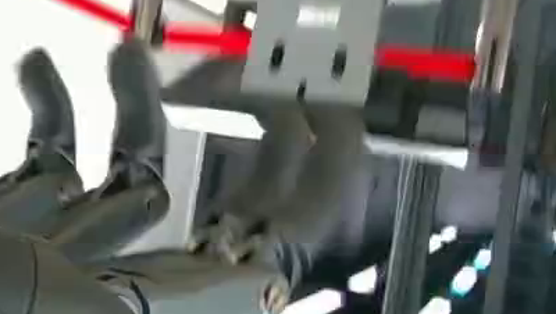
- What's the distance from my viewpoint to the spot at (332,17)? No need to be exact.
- about 95 cm
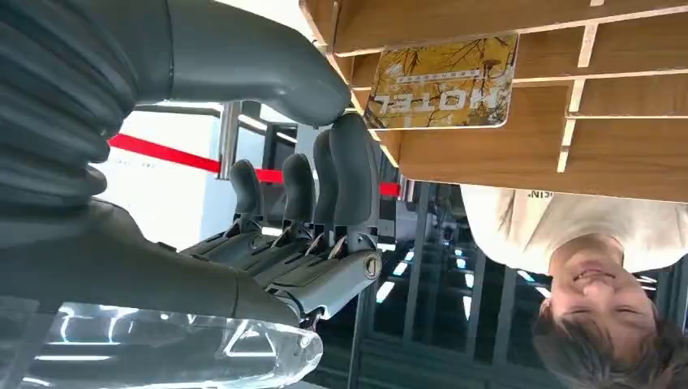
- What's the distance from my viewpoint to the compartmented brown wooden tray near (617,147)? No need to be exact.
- about 18 cm
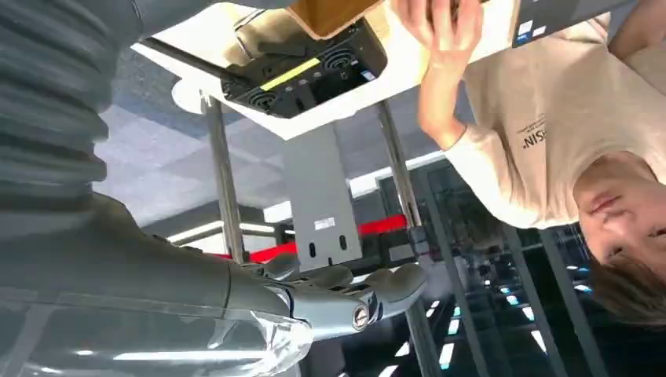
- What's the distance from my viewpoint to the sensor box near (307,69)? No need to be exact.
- about 38 cm
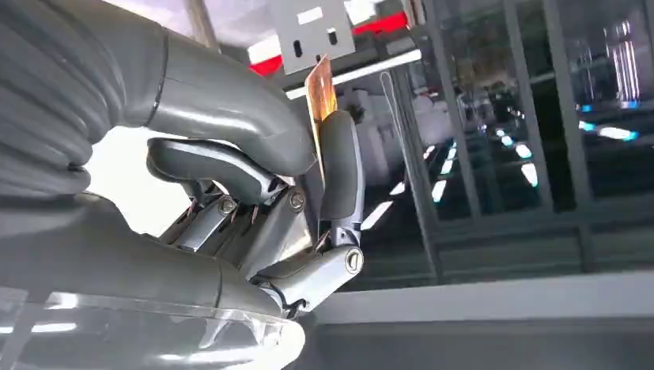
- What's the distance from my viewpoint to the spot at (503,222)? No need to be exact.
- about 316 cm
